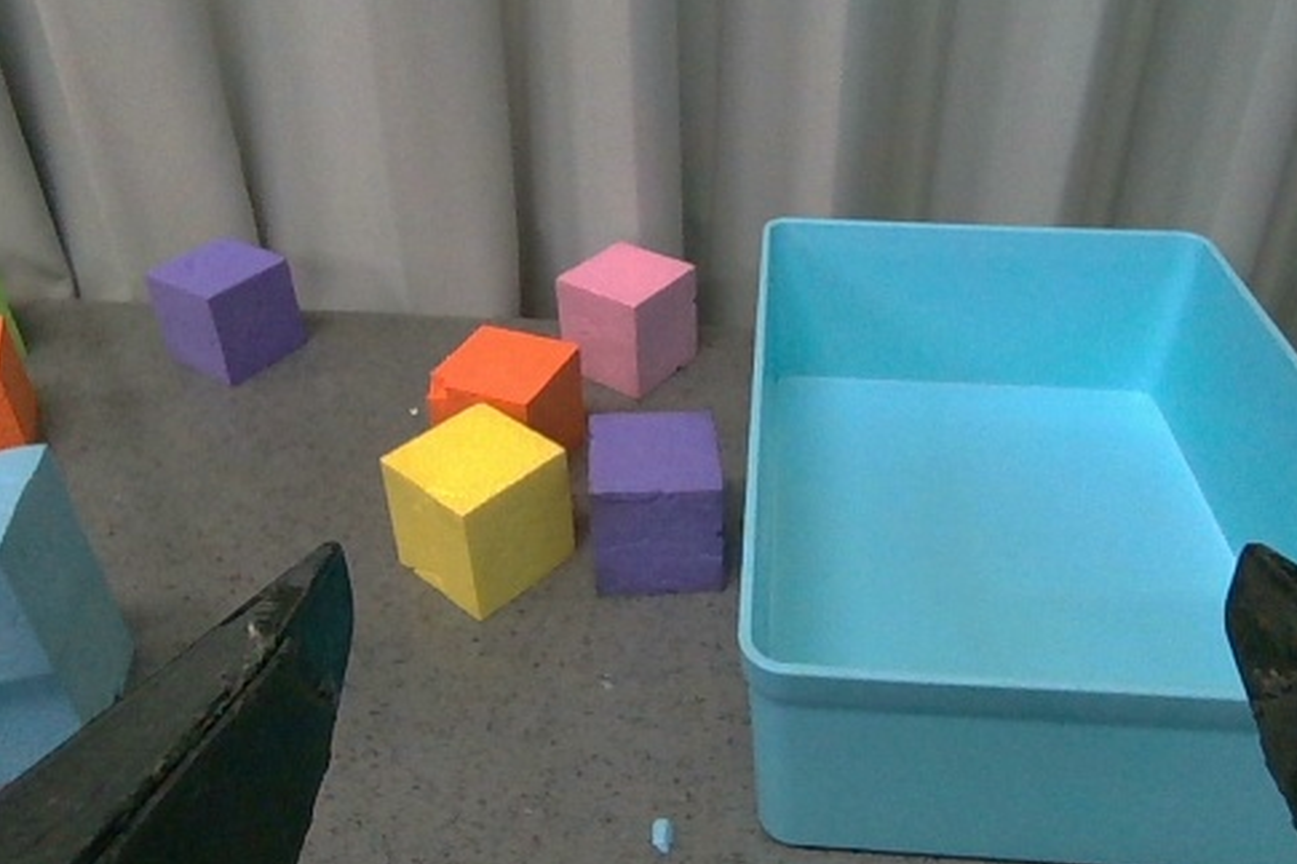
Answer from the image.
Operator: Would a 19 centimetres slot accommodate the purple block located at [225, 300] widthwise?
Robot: yes
